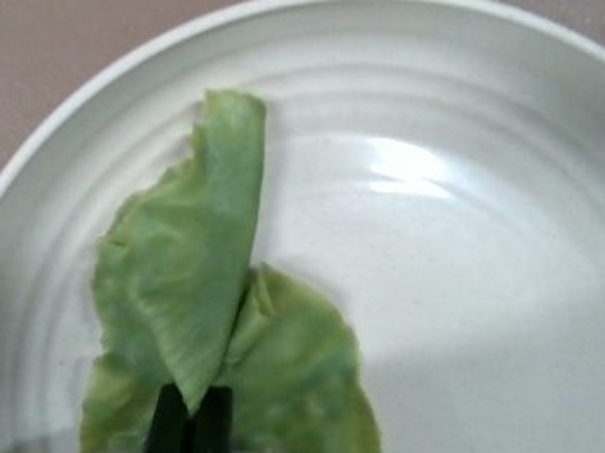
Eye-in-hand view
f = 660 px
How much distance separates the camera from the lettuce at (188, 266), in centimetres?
14.6 centimetres
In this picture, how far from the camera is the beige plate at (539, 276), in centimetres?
16.8 centimetres
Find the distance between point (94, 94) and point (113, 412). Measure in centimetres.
7.1 centimetres
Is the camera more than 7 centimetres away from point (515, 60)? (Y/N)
Y
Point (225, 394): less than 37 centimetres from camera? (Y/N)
Y
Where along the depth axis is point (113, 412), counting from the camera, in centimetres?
14.6 centimetres
